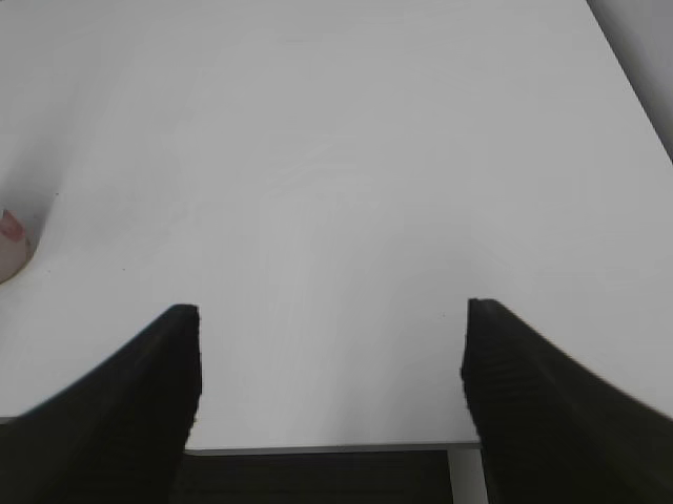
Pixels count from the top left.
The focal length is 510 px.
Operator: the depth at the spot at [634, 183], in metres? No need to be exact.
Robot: 0.43 metres
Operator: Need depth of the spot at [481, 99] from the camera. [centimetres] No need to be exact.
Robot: 51 centimetres
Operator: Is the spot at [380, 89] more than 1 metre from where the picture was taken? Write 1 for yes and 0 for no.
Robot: 0
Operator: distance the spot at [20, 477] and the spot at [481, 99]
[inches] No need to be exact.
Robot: 20 inches
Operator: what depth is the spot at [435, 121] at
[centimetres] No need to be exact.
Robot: 49 centimetres
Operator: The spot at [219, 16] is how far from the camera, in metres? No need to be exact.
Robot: 0.63 metres
